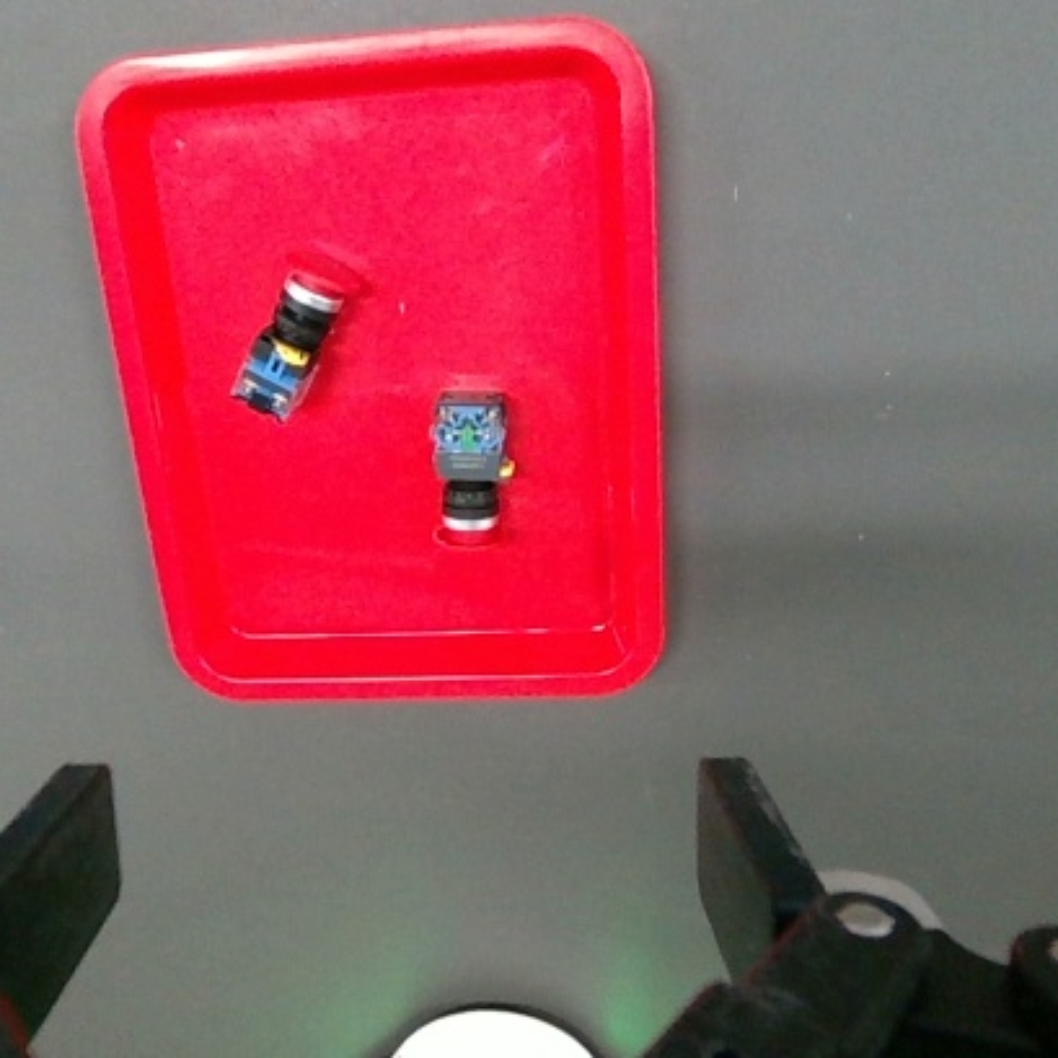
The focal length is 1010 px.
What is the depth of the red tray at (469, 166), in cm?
51.3
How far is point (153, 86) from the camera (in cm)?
46.1
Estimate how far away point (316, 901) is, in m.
0.626
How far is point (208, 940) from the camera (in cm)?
64.4
